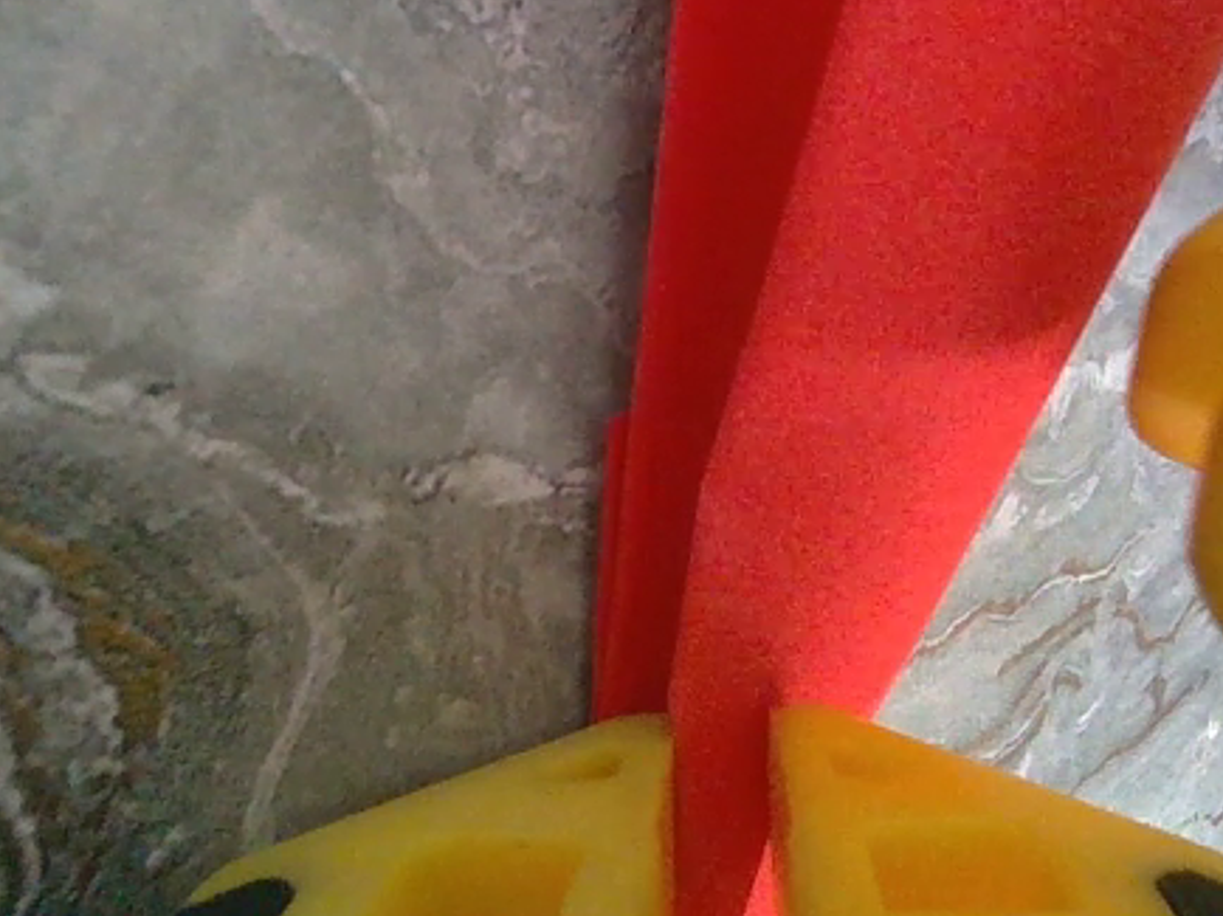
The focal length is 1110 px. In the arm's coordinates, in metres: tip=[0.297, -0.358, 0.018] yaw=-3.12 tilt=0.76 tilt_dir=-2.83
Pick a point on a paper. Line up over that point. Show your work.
Paper: at (967, 94)
Where the gripper would land: (717, 767)
Error right in the picture ≈ 0.009 m
Error up in the picture ≈ 0.055 m
Picture right, in the arm's axes = (cos(yaw), sin(yaw)) = (cos(-3.12), sin(-3.12)) = (-1.000, -0.022)
Picture up, in the arm's axes = (-sin(yaw), cos(yaw)) = (0.022, -1.000)
Move = error right × picture right + error up × picture up = 0.009 × (-1.000, -0.022) + 0.055 × (0.022, -1.000) = (-0.008, -0.055) m
Target = tip + move = (0.297, -0.358) + (-0.008, -0.055) = (0.289, -0.413) m
Distance to move = √((-0.008)² + (-0.055)²) = 0.056 m
Lined up before the move (within 0.02 m)? 0.056 ≥ 0.02, so no
